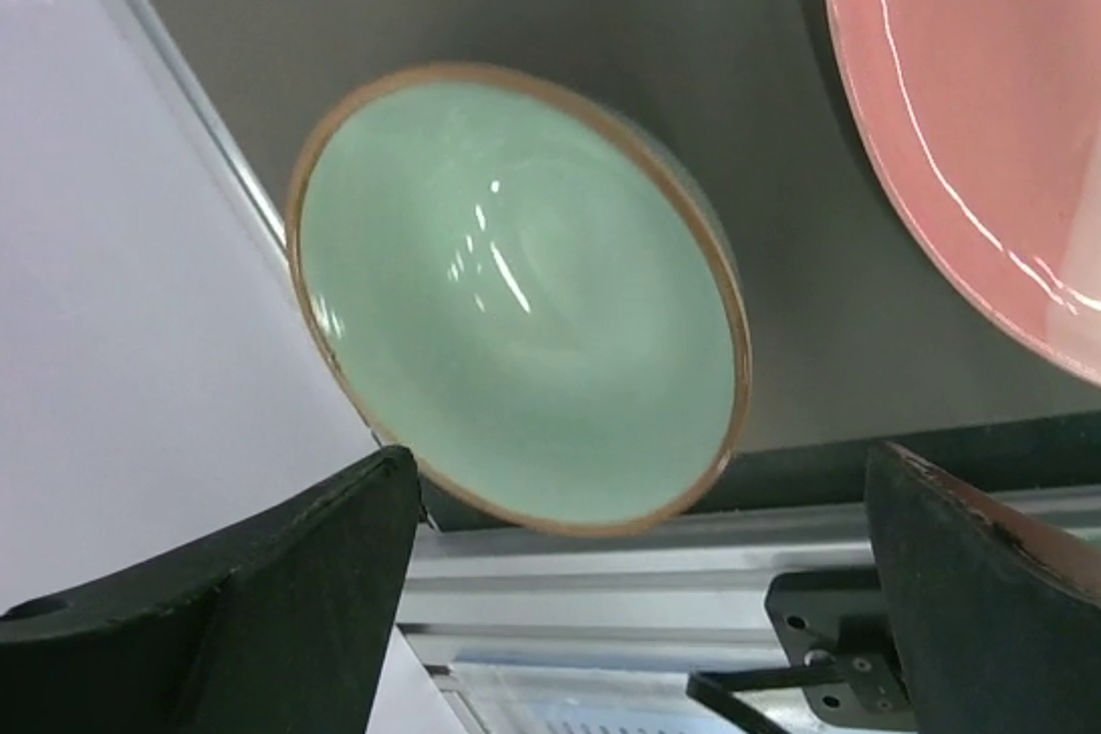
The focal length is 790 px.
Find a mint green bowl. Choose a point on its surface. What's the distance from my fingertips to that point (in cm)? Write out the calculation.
Where the fingertips would meet: pixel (638, 463), depth ≈ 14.9 cm
Mint green bowl: pixel (513, 271), depth ≈ 21.6 cm
Ahead = object depth − fingertip depth = 21.6 − 14.9 = 6.7 cm
Right of the fingertips ≈ -3.4 cm
Down from the fingertips ≈ -4.4 cm
Distance = √(ahead² + right² + down²) = √(6.7² + (-3.4)² + (-4.4)²) = 8.7 cm
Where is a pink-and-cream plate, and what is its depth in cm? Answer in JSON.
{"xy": [1051, 43], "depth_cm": 15.7}
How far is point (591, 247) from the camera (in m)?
0.207
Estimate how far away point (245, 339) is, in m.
0.356
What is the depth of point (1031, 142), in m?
0.168
